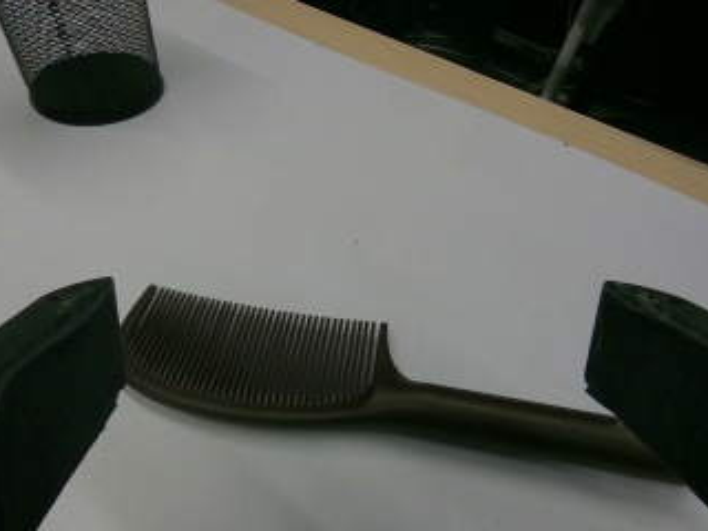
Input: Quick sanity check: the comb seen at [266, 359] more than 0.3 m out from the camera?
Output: No
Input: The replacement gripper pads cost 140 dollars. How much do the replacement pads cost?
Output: The replacement pads cost 140 dollars.
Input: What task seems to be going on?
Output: The gripper seems to be reaching to pick up a comb from the table.
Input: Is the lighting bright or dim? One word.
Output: Dim
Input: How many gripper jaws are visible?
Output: Two jaws
